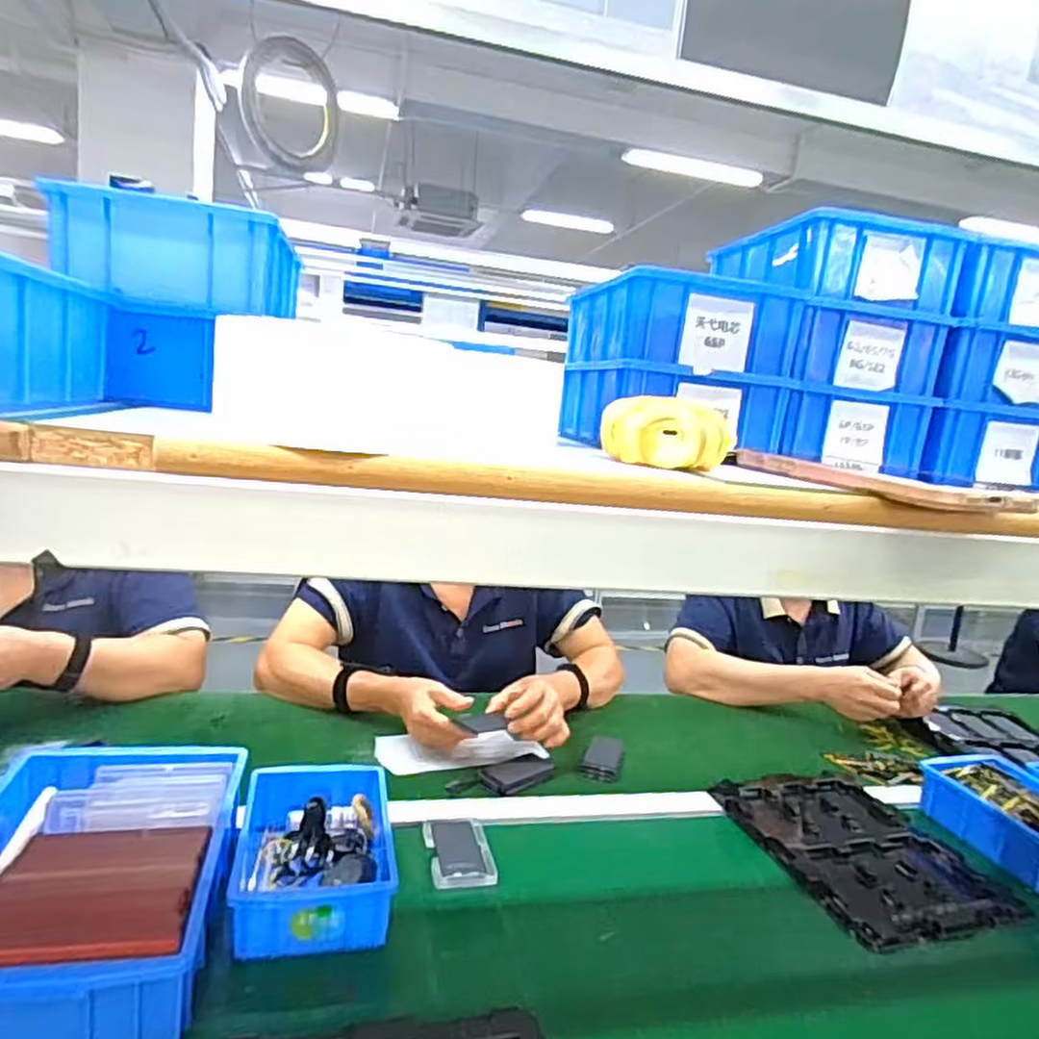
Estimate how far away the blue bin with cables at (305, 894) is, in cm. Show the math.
Edges: (311, 766), (311, 956)
Physical size ~ 17.8 cm
Size in pixels = 956 - 766 = 190 px
Focal length ~ 730 px
Distance from the camera = focal length * physical size / size in pixels = 730 * 17.8 / 190 = 68.4 cm
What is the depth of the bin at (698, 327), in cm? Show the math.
Edges: (569, 312), (799, 329)
Physical size ~ 18.2 cm
Size in pixels = sqrt((799 - 569)**2 + (329 - 312)**2) = 231 px
Distance from the camera = focal length * physical size / size in pixels = 730 * 18.2 / 231 = 57.5 cm
